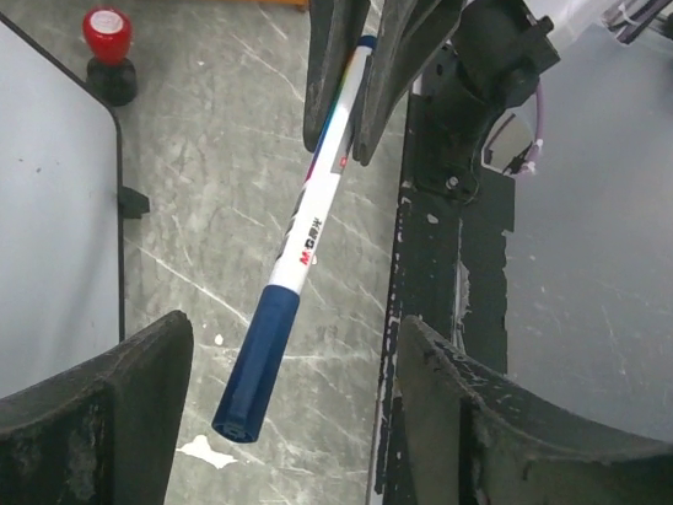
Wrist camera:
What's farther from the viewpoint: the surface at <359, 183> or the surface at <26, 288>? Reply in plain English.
Probably the surface at <359, 183>.

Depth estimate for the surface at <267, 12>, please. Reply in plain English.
Close to 551 mm.

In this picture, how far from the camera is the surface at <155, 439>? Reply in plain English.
I'd estimate 117 mm.

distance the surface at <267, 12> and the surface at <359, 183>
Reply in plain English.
Around 212 mm, point to point.

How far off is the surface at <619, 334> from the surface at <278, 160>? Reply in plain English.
~375 mm

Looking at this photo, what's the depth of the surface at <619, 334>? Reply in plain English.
531 mm.

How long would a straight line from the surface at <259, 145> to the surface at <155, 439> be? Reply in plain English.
Close to 394 mm.

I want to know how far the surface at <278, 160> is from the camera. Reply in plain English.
The surface at <278, 160> sits about 485 mm away.

